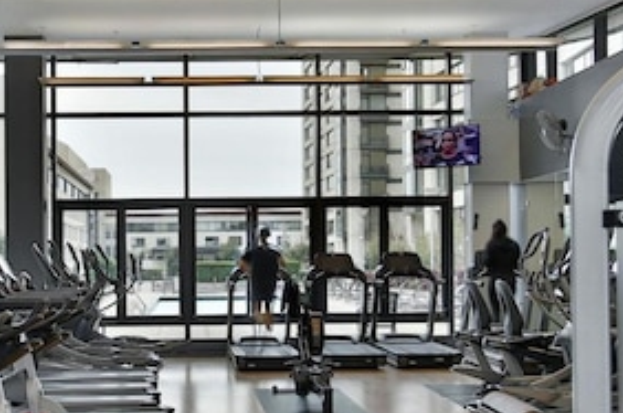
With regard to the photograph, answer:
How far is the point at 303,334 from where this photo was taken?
27.2 feet

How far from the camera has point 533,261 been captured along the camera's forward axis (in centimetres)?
1112

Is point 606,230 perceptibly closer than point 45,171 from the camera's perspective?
Yes

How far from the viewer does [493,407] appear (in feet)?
7.05

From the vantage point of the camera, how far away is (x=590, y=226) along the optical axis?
6.56ft

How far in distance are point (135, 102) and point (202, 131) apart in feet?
3.17

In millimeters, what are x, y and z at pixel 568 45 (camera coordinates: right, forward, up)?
(3062, 11624, 1928)

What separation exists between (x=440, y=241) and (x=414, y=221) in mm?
450

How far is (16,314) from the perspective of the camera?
172 inches

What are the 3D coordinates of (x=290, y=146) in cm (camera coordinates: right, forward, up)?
(-30, 1258, 80)

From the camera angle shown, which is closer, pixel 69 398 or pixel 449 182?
pixel 69 398

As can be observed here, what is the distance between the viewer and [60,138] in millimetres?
12123

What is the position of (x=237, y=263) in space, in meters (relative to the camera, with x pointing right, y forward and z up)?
(-0.98, 12.07, -0.76)

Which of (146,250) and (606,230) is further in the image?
(146,250)

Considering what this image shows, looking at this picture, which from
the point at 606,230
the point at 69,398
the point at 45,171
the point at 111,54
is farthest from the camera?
the point at 45,171

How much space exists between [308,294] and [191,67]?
431 cm

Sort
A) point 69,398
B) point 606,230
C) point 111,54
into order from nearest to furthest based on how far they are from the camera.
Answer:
point 606,230
point 69,398
point 111,54

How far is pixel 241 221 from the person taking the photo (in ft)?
41.4

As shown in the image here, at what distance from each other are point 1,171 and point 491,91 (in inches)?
261

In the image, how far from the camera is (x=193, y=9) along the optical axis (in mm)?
10462

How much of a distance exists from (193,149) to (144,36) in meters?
1.65

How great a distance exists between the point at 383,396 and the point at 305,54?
3.52 m

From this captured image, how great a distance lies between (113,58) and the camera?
11.3m
